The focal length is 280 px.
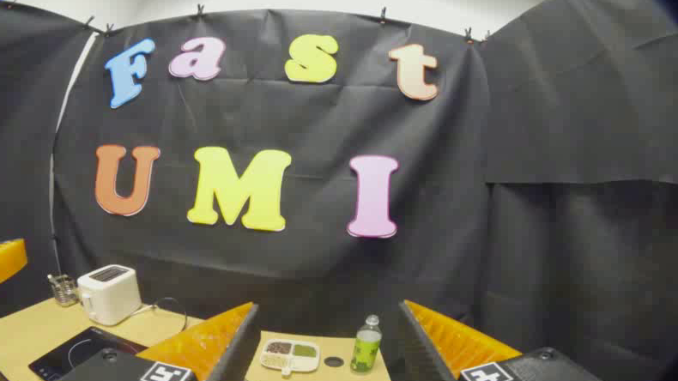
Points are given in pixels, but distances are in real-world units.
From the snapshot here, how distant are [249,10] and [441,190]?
119.0 centimetres

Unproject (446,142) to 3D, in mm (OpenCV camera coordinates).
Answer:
(406, -205, 967)

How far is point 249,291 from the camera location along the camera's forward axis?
872mm

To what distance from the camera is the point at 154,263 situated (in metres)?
0.827

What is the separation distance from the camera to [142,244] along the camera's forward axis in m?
0.825

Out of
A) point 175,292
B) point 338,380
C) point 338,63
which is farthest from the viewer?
point 338,63

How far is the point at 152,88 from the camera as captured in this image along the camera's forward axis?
86.0cm

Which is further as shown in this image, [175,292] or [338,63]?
[338,63]

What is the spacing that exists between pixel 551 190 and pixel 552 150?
0.141 metres

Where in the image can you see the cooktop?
[74,353]

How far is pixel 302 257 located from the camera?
0.900 meters

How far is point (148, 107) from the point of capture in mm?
855

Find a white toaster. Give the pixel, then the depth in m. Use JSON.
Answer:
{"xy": [110, 293], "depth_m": 0.551}

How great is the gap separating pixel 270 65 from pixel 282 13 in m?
0.338

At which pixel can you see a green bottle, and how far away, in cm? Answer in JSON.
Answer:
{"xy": [366, 345], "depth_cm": 55.1}

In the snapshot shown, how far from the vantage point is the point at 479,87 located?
0.989 m

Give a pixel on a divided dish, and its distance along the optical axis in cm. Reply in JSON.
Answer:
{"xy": [290, 355], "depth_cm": 61.8}

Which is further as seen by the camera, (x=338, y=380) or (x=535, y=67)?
(x=535, y=67)

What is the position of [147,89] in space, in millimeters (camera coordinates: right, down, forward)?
(-775, -483, 855)

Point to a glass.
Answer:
[65, 287]

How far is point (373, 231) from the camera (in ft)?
3.009

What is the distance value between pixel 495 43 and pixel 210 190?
1353mm
